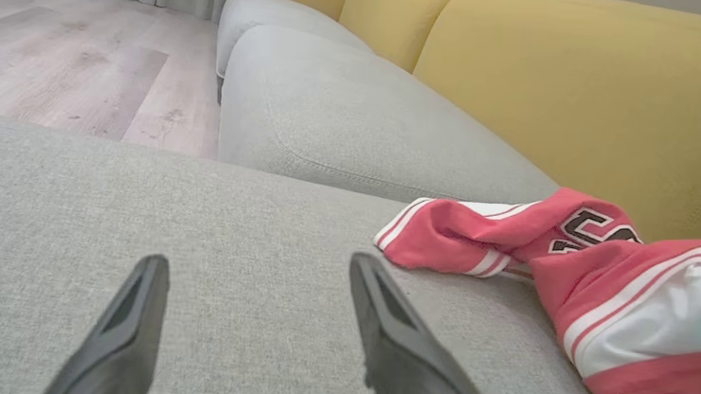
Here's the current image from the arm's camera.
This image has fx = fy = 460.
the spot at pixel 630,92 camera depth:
896 millimeters.
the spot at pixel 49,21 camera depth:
1969 millimeters.
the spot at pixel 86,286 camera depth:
199 millimeters.
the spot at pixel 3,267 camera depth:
190 millimeters.
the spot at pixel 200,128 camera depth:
1480 millimeters.
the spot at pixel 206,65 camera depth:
2183 millimeters.
